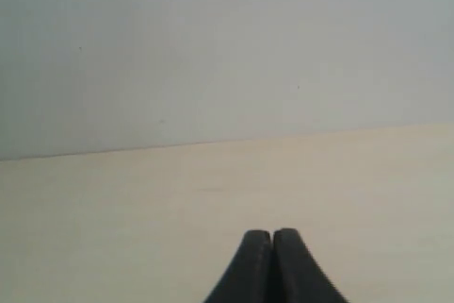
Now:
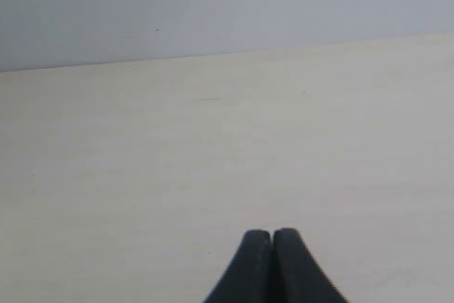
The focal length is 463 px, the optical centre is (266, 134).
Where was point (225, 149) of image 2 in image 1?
[225, 244]
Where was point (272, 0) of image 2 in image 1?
[270, 94]
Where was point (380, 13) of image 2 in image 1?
[370, 105]
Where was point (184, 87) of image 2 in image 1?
[186, 176]
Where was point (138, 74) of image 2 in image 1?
[143, 162]
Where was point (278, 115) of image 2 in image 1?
[276, 208]
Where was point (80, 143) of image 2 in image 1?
[85, 237]
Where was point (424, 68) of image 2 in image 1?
[413, 159]
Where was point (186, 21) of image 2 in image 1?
[189, 112]
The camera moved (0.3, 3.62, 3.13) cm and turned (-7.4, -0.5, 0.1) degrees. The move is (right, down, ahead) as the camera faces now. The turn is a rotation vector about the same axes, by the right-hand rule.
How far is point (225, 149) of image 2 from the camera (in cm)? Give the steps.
Same point in image 1: (225, 244)
Lens distortion: small
Without the rotation = (225, 244) rotated by (7.4, 0.5, -0.1) degrees = (230, 182)
Disparity in y = 182 - 149 = 33 px
Pixels from centre = 182 - 134 = 48 px
Depth = (focal length · move down - pixels from centre · move ahead) / disparity = (463 · 3.62 - 48 · 3.13) / 33 = (1676.06 - 150.24) / 33 = 1525.82 / 33 = 46.2 cm
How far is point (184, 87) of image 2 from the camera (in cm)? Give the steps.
Same point in image 1: (186, 176)
Lens distortion: small
Without the rotation = (186, 176) rotated by (7.4, 0.5, -0.1) degrees = (190, 116)
Disparity in y = 116 - 87 = 29 px
Pixels from centre = 116 - 134 = -18 px
Depth = (focal length · move down - pixels from centre · move ahead) / disparity = (463 · 3.62 - (-18) · 3.13) / 29 = (1676.06 - (-56.34)) / 29 = 1732.4 / 29 = 59.7 cm
